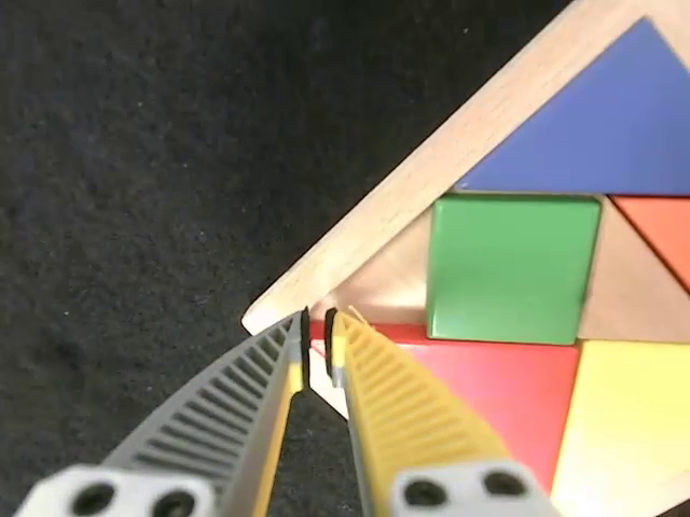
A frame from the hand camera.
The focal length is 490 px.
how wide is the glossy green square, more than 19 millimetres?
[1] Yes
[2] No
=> [1]
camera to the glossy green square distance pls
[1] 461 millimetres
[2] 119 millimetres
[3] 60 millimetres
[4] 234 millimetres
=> [2]
